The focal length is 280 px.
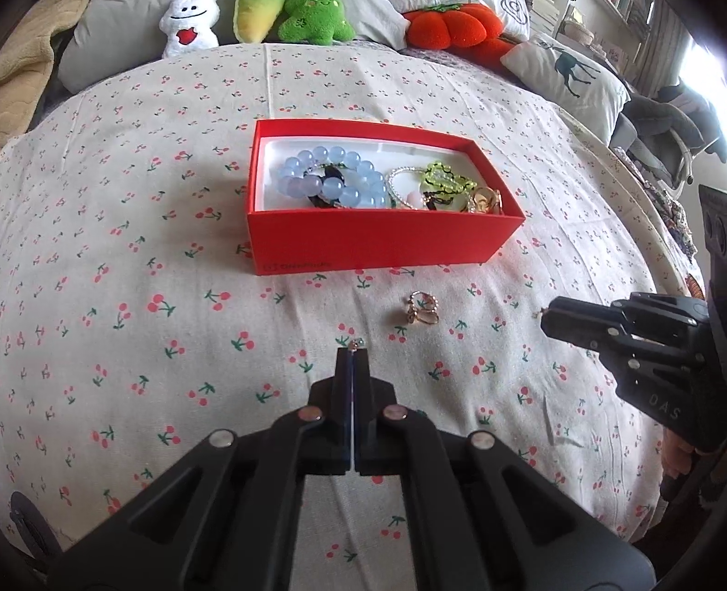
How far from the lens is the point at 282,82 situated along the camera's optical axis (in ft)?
0.872

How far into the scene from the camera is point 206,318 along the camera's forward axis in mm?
138

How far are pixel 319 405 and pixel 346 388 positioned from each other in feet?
0.035

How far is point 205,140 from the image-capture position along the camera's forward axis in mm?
204

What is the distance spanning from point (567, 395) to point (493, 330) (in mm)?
80

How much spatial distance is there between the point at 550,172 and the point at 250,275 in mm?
426

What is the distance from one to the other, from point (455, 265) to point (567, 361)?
12.2 centimetres

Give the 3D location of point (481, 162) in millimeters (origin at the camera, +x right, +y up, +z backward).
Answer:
(98, 107, -199)

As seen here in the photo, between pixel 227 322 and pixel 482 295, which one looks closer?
pixel 227 322

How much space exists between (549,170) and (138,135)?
547 millimetres

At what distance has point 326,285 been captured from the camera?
171 millimetres

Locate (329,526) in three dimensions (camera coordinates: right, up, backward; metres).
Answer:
(-0.014, -0.110, -0.101)

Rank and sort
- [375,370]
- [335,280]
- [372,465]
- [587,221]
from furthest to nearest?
[587,221] → [335,280] → [375,370] → [372,465]

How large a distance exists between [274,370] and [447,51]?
0.916 metres

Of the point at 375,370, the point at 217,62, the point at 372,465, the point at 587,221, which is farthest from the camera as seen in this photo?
the point at 587,221

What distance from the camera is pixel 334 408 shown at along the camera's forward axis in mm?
80

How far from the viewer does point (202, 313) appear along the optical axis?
0.139 m

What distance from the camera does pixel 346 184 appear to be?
0.560 ft

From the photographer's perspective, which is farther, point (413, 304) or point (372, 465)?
point (413, 304)

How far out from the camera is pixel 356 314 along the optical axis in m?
0.167

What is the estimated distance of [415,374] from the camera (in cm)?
15.7

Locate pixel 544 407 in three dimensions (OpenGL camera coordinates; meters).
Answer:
(0.123, -0.076, -0.152)

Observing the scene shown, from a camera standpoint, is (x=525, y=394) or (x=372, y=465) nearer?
(x=372, y=465)
